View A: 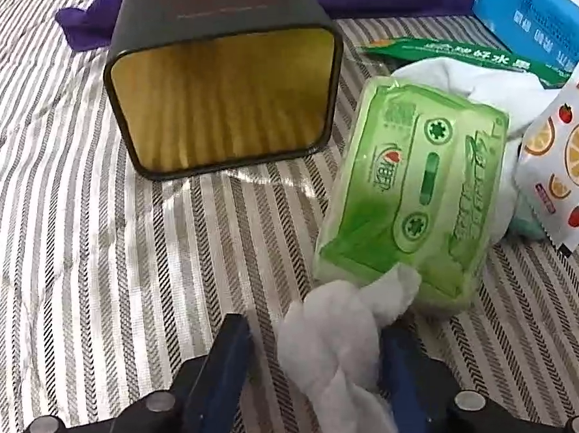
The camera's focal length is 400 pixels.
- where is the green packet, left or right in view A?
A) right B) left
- A
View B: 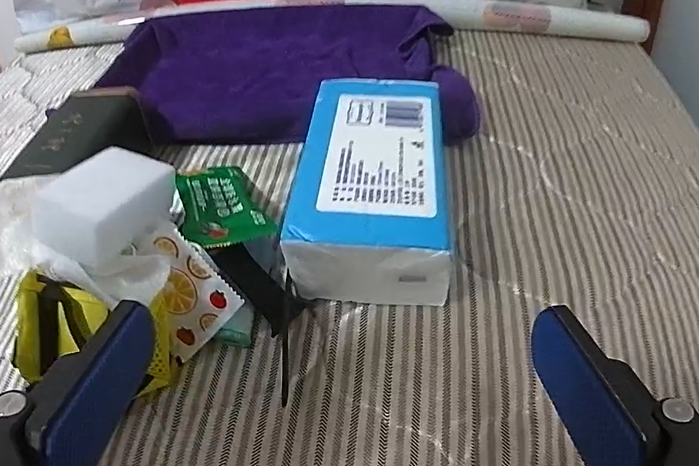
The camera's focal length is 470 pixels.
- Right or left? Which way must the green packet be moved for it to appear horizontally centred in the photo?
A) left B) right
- B
